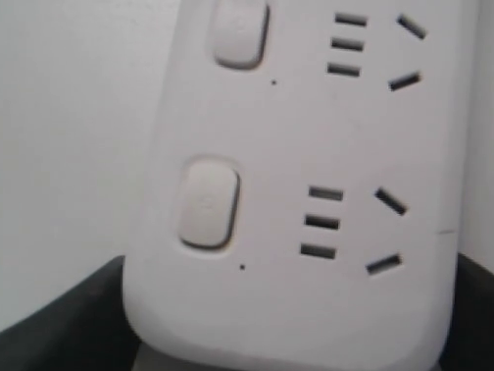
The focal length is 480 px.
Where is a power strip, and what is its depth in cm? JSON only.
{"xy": [292, 253], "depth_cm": 9.5}
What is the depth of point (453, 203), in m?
0.099
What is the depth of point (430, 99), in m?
0.102
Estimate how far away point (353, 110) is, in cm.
10.1
